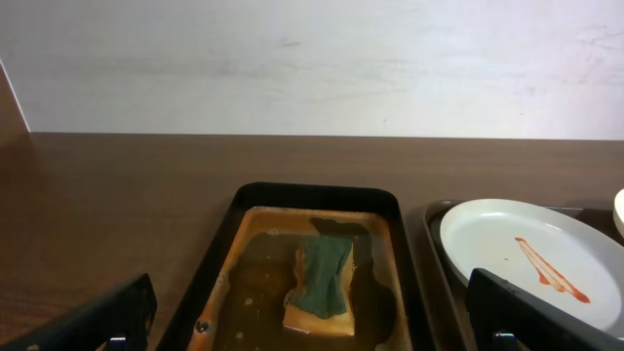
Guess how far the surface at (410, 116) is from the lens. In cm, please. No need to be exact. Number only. 62
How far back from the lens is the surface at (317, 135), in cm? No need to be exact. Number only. 64
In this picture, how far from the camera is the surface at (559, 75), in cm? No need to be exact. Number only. 58
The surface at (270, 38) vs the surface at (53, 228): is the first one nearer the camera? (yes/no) No.
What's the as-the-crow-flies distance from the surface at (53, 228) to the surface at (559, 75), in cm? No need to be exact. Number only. 83
